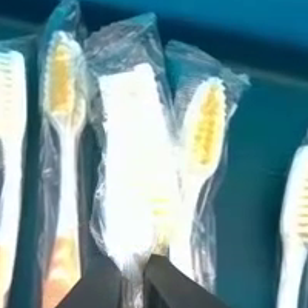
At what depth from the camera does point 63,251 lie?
0.128m

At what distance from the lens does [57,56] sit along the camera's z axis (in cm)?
15.1

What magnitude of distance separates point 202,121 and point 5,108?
6.0 centimetres

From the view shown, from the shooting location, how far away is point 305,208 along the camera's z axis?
5.78 inches

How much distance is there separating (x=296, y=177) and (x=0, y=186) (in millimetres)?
87

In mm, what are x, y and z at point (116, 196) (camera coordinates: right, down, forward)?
(-10, 10, 123)

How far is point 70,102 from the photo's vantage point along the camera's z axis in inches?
5.58

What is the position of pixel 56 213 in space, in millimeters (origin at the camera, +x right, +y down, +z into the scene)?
(-27, 16, 134)

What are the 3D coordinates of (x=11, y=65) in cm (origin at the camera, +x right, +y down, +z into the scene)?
(-4.6, -2.8, 15.9)

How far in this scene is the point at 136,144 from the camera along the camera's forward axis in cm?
13.0

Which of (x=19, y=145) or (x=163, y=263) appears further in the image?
(x=19, y=145)

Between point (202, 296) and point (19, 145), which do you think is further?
point (19, 145)

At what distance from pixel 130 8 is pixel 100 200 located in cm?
6.3

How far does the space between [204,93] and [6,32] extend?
7.1 centimetres

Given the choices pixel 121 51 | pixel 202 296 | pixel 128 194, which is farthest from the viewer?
pixel 121 51

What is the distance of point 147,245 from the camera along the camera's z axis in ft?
0.395

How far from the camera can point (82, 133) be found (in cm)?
13.5

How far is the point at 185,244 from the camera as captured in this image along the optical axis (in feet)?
0.422

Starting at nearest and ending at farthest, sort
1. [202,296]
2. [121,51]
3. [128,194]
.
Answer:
[202,296] → [128,194] → [121,51]

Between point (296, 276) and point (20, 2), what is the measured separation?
0.119m

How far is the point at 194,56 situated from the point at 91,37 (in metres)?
0.032

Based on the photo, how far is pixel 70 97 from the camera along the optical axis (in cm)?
14.2

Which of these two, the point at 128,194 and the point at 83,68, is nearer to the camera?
the point at 128,194
